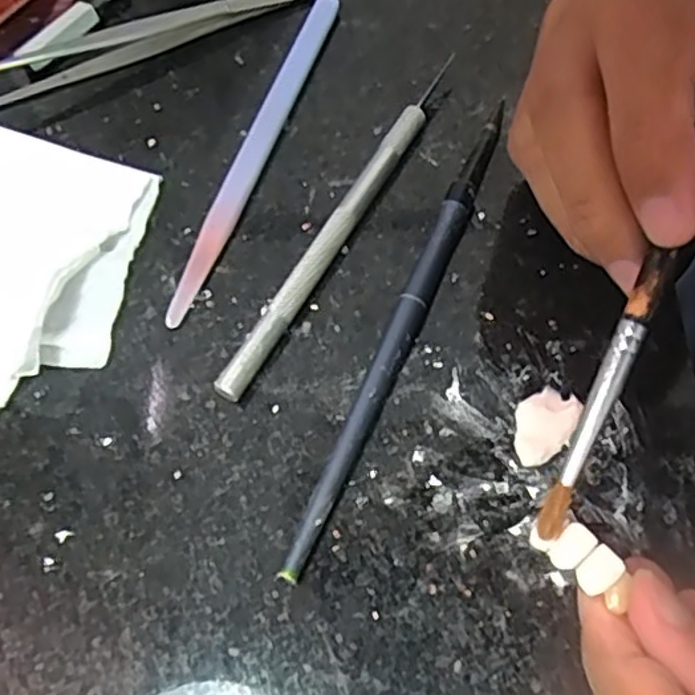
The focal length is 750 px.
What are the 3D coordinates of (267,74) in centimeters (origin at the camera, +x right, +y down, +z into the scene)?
(-2.8, -9.7, 26.7)

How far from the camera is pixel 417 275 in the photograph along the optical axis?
0.222 meters

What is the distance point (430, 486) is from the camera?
202 millimetres

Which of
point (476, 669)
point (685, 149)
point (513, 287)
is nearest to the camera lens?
point (685, 149)

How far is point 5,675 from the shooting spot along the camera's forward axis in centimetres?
18.9

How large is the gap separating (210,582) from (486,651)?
7.2cm

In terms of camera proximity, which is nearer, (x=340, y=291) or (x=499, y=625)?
(x=499, y=625)

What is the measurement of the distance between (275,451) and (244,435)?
0.010m

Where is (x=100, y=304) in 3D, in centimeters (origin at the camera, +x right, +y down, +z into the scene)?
(-7.4, -1.3, 22.8)

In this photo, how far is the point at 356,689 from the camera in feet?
0.598

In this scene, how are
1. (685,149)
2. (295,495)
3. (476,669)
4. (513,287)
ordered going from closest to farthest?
(685,149), (476,669), (295,495), (513,287)

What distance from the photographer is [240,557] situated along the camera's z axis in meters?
0.198

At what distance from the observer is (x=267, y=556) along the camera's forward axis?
197mm

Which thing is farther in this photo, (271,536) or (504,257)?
(504,257)

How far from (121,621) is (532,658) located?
0.339 ft

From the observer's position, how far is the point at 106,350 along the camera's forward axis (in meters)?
0.225

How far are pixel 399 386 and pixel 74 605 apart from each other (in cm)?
10.2

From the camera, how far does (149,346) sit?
225mm

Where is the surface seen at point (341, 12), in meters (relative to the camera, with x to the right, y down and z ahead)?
(-0.002, -0.124, 0.278)

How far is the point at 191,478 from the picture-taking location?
0.207 meters

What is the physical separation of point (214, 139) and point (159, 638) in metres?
0.158

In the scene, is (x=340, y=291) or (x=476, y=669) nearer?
(x=476, y=669)

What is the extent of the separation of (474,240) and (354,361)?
2.17 inches
